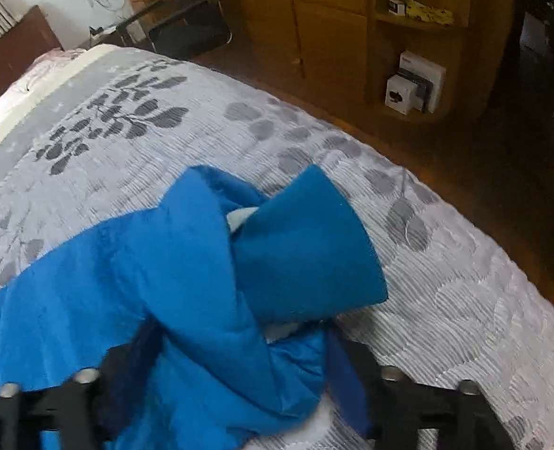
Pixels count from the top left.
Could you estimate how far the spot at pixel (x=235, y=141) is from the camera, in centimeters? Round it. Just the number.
18
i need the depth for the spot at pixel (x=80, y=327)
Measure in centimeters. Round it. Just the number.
12
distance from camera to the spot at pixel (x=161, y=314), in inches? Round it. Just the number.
4
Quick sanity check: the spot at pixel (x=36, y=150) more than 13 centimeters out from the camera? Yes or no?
Yes
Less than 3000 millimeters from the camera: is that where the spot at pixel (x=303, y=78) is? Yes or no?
Yes
